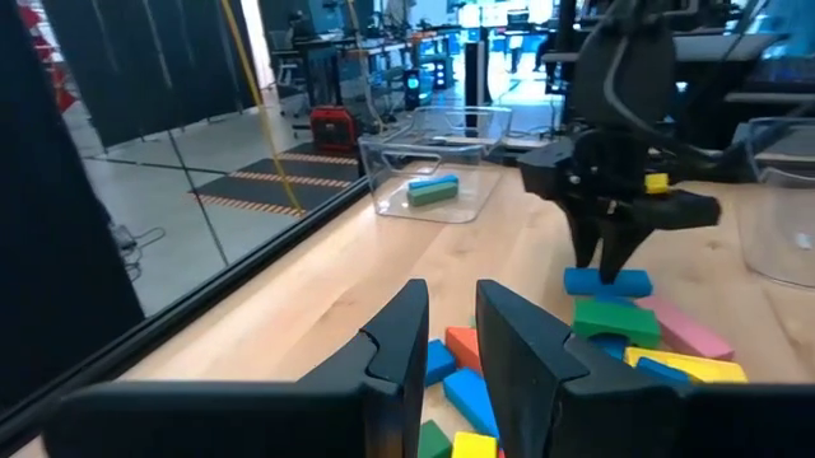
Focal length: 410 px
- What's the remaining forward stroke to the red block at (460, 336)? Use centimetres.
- Roughly 16.8 centimetres ahead of the tips.
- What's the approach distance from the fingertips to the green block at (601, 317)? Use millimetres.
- Still 178 millimetres.
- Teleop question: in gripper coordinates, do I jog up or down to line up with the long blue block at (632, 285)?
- In the gripper's frame, the vertical direction toward the long blue block at (632, 285) is down.
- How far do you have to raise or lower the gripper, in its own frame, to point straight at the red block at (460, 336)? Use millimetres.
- The up/down offset of the red block at (460, 336) from the tool axis, in the end effector's frame, is 123 millimetres down.
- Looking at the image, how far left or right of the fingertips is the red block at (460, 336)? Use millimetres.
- 26 millimetres to the right to line up with the red block at (460, 336).
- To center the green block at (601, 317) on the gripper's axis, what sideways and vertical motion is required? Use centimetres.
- Aligning the claw with the green block at (601, 317) in the gripper frame takes 13.5 centimetres to the right and 11.3 centimetres down.
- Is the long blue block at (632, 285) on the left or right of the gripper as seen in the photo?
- Confirmed: right.
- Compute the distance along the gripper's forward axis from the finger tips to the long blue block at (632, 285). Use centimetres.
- Approx. 23.6 centimetres.
